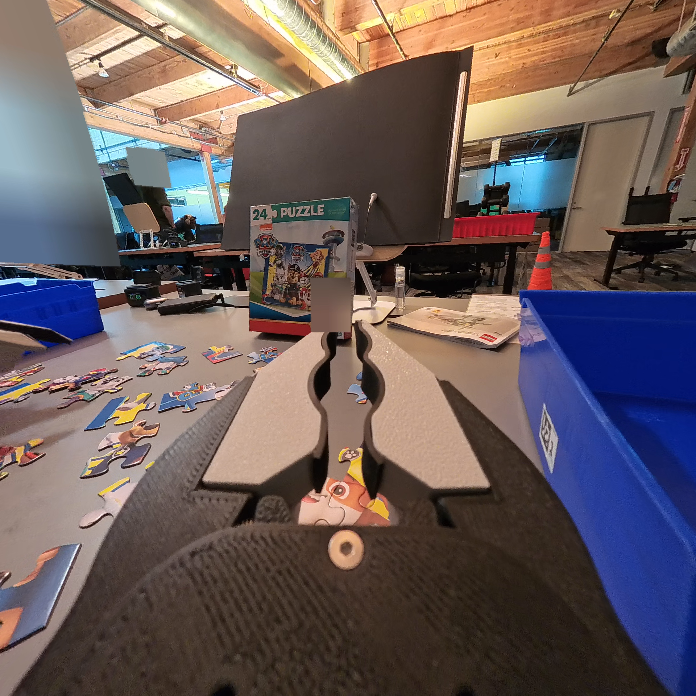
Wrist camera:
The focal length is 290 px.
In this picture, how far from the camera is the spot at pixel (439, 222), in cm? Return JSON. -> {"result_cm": 43.8}
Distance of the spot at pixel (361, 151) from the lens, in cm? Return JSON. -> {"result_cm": 49.1}
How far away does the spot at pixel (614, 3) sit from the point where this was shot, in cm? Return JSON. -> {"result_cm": 351.2}
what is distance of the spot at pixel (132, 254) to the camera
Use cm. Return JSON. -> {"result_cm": 257.2}
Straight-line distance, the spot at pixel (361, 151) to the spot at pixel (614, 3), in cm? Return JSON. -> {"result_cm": 581.5}
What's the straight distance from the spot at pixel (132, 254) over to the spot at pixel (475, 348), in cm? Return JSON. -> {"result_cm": 310.7}
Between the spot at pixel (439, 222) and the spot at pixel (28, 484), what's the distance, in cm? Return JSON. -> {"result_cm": 53.3}
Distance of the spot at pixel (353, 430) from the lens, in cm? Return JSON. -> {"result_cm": 26.9}
